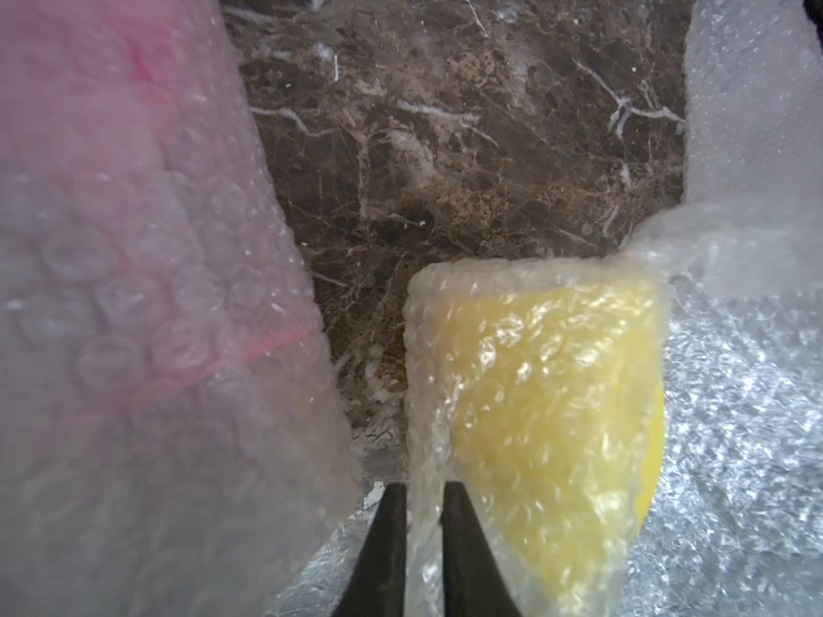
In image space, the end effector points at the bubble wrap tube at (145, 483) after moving up.
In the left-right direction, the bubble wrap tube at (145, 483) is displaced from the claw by 5 cm to the left.
